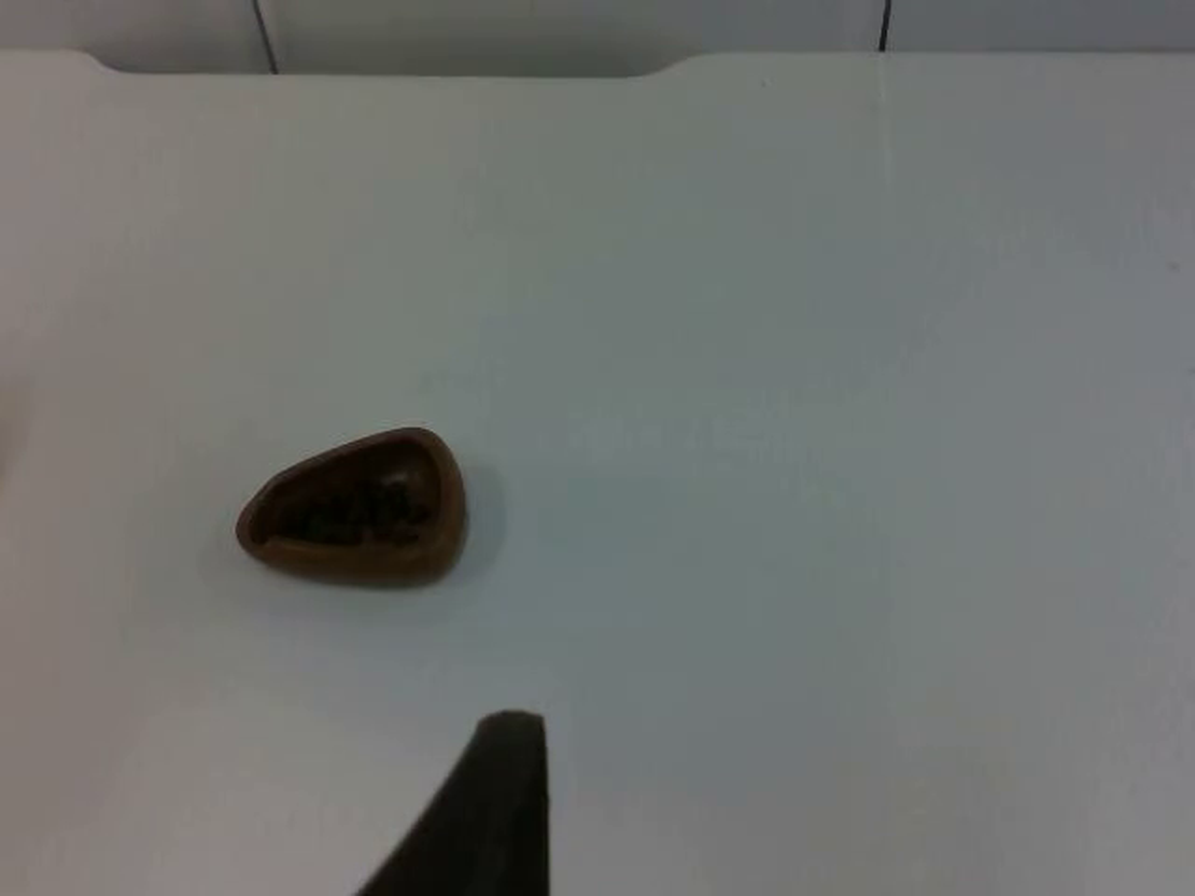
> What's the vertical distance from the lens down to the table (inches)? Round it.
15 in
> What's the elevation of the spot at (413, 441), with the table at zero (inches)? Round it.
1 in
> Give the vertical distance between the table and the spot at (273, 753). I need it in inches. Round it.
0 in
